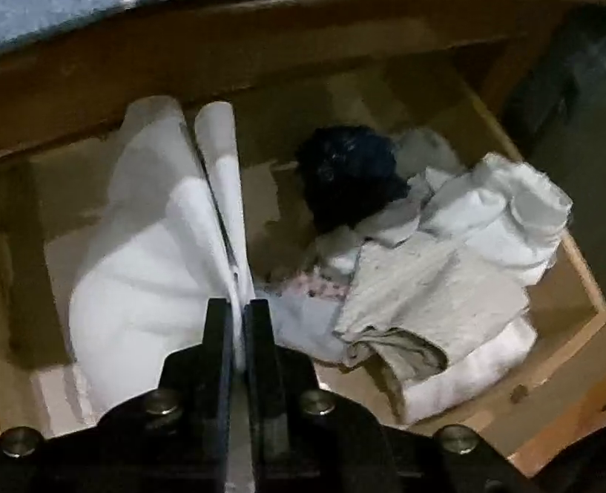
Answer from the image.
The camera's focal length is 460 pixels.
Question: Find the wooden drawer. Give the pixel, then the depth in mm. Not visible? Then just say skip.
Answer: (570,263), 277 mm

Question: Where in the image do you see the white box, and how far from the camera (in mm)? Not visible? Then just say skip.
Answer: skip

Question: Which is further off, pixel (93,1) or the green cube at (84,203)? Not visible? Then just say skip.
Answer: skip

